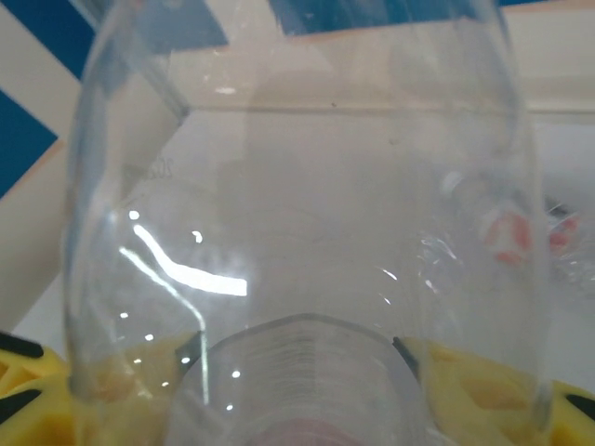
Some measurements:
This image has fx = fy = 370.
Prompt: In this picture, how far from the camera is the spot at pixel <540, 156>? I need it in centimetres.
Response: Close to 41.0 cm.

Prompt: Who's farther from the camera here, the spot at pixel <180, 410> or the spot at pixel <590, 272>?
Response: The spot at pixel <590, 272>.

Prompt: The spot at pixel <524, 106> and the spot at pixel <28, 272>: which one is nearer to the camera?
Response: The closer one is the spot at pixel <524, 106>.

